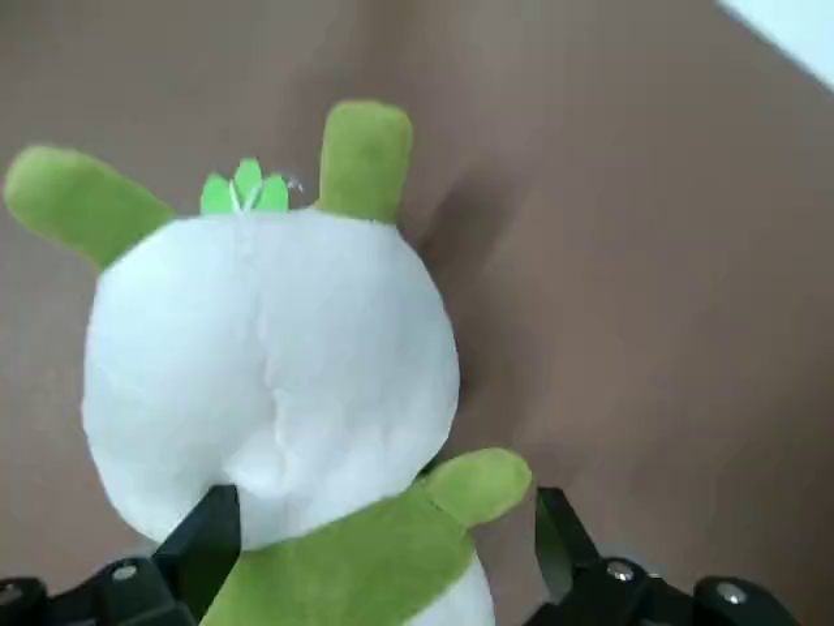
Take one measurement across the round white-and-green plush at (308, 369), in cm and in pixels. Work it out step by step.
Physical span ≈ 12.3 cm
Edge pixels: (90, 444), (449, 321)
Span in the image = √((449 − 90)² + (444 − 321)²) = 379 px
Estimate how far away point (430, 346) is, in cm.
17.8
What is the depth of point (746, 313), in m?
0.247
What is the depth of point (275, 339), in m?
0.150
